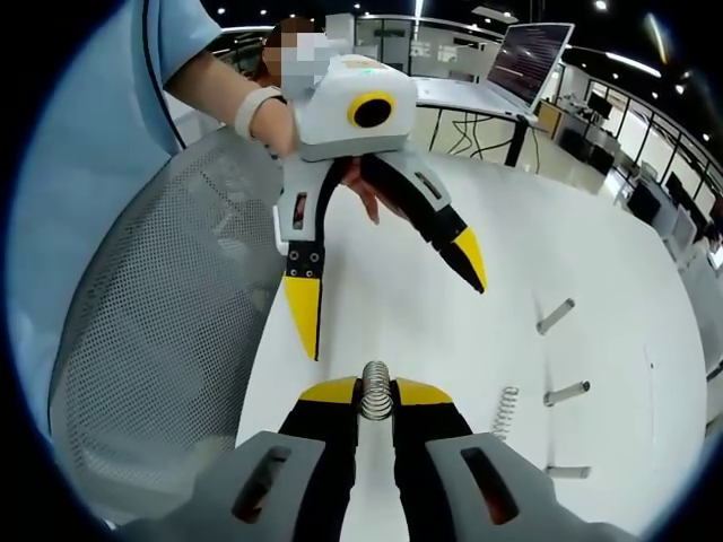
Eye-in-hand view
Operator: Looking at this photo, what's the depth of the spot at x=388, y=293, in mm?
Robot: 250 mm.
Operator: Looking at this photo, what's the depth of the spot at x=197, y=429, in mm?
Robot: 147 mm.
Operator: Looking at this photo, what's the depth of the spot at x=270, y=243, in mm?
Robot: 281 mm.
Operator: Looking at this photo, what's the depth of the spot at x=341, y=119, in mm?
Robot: 110 mm.
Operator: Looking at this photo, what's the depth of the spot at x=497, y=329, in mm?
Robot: 222 mm.
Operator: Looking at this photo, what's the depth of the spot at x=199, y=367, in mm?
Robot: 172 mm.
